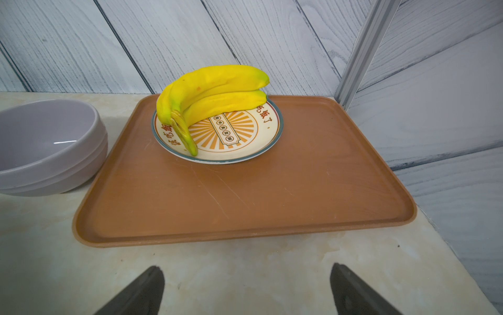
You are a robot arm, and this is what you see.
In gripper coordinates, the vertical delta from the gripper's pointing axis to the cream sunburst plate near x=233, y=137 is 6mm up.
The left-right offset of the cream sunburst plate with respect to the end effector is 25mm to the left.
The remaining forward travel before the fingers are even with the cream sunburst plate is 198mm.
